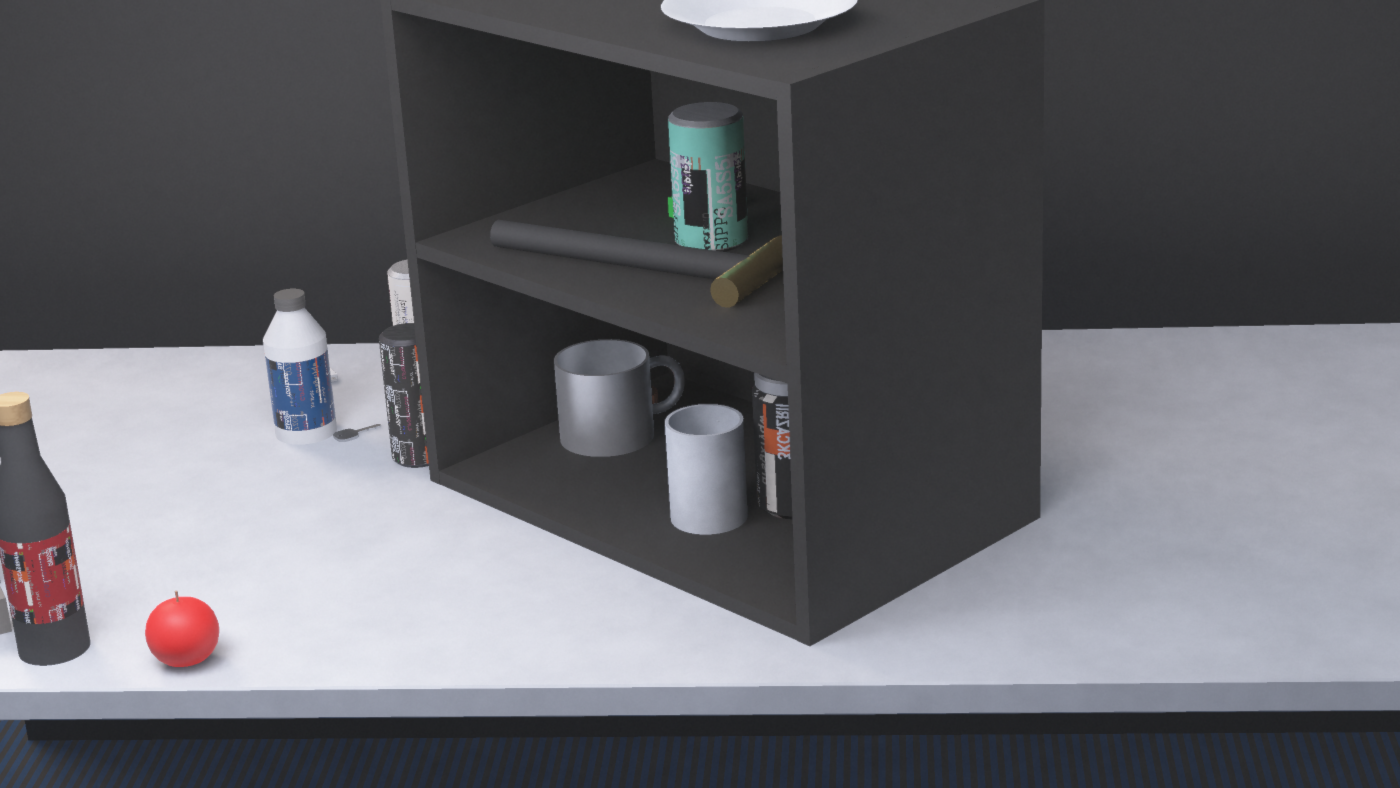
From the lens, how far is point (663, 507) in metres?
2.191

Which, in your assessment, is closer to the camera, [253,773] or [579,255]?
[579,255]

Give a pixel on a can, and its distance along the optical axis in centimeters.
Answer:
(708, 176), 209.7 centimeters

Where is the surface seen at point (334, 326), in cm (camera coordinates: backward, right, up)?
(-285.1, -43.5, 8.0)

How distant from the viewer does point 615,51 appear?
1912mm

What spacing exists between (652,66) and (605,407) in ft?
1.574

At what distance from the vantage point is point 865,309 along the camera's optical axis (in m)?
1.913

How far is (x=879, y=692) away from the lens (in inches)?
75.48

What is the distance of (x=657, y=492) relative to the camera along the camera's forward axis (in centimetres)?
222.1

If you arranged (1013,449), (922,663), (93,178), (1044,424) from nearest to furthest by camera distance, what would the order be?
(922,663), (1013,449), (1044,424), (93,178)

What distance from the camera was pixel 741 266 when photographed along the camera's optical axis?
202.0 centimetres

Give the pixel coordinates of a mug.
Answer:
[609, 396]

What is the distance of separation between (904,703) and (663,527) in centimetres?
33.2

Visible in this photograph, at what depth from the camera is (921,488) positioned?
2.027m

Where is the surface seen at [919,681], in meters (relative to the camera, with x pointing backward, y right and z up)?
(-1.913, 0.175, -0.230)

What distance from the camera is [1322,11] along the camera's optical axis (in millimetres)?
2620

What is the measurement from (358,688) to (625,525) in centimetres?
32.3

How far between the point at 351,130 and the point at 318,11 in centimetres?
14.2

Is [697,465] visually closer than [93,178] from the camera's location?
Yes
